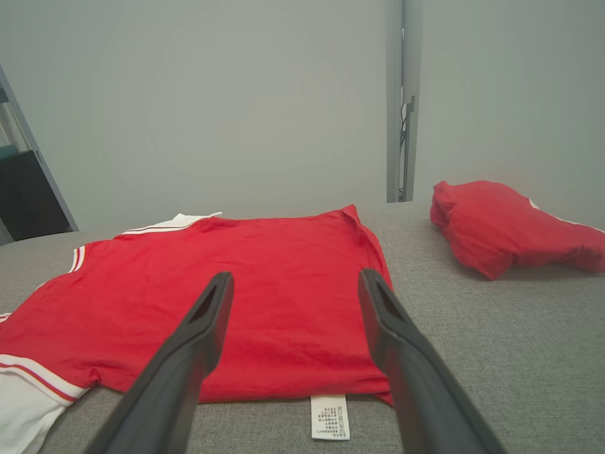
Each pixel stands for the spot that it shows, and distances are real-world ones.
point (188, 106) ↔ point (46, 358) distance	67 cm
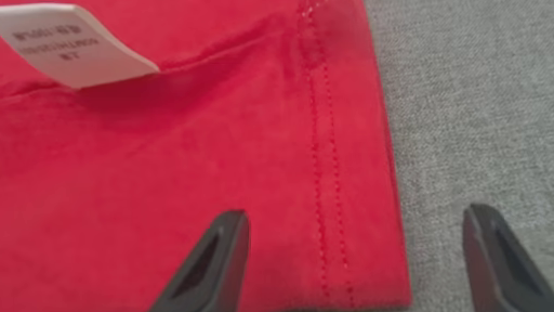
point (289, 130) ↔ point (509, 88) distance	6 cm
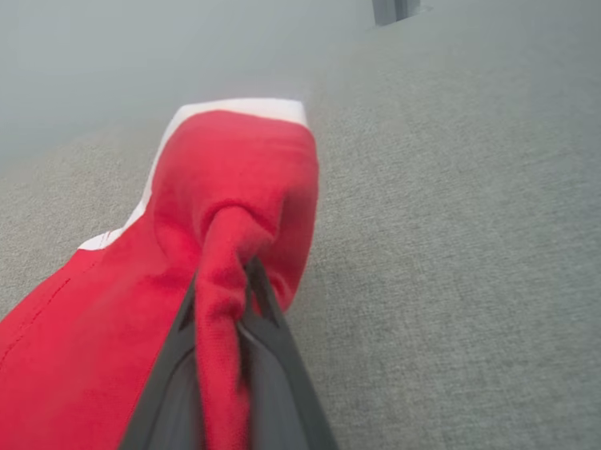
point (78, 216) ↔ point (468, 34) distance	31 cm
